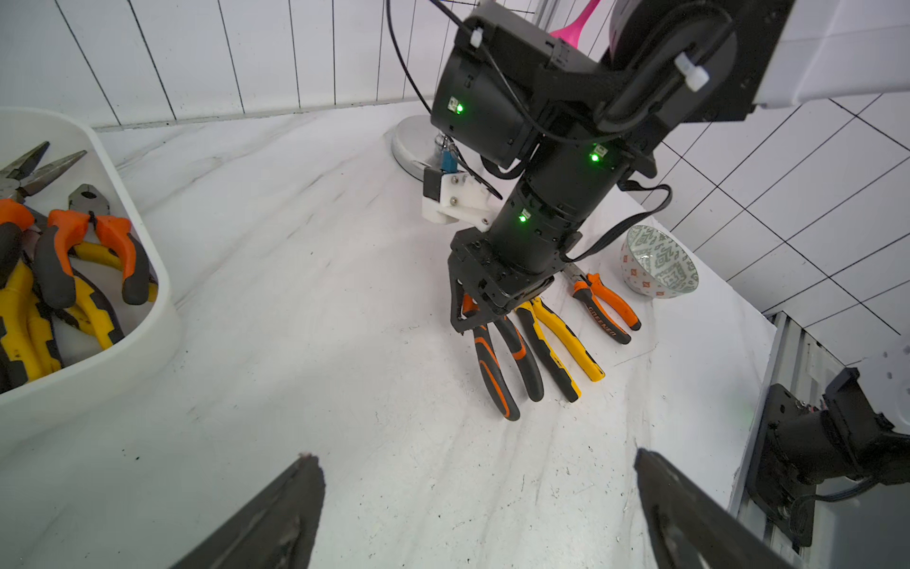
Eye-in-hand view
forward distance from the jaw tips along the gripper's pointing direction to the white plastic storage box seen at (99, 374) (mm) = 85
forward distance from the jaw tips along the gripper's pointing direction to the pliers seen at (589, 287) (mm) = 320
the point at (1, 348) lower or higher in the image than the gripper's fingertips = higher
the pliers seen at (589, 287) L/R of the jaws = right
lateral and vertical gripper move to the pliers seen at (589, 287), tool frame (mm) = right: 160, down: 108
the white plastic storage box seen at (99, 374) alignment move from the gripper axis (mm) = left: 221, down: 42
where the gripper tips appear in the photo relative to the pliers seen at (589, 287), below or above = below
